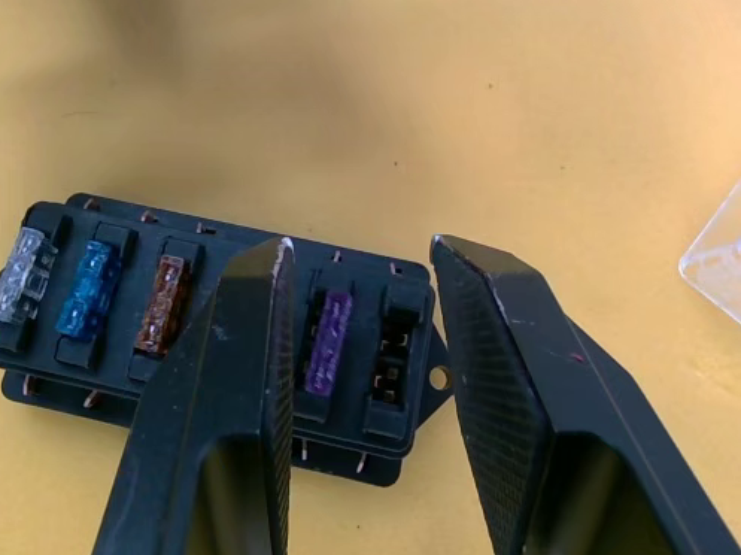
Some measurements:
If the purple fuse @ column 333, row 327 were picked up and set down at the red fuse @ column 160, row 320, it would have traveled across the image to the left.
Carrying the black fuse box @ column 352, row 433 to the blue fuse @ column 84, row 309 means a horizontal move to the left in the frame.
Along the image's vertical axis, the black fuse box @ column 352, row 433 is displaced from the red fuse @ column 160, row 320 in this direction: down.
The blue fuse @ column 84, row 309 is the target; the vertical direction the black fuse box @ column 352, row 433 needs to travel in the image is up.
